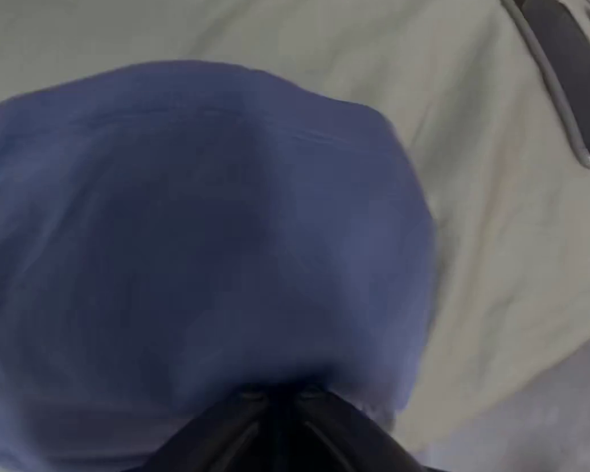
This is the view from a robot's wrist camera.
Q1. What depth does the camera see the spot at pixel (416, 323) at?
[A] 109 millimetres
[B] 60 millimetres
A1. [A]

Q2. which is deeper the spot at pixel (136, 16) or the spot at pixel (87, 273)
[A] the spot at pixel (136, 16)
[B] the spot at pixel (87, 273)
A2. [A]

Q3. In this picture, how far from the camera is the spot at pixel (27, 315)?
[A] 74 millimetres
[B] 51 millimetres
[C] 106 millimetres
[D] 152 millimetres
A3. [C]

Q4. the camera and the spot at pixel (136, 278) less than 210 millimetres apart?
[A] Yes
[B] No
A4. [A]

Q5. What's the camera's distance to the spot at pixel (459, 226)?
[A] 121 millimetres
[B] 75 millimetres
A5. [A]

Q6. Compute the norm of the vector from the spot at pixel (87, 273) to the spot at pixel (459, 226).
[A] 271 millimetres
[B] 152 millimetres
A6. [B]

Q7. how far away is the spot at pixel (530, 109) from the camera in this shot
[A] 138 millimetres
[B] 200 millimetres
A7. [A]

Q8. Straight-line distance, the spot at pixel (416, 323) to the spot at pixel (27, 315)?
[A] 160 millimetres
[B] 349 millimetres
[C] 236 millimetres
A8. [A]

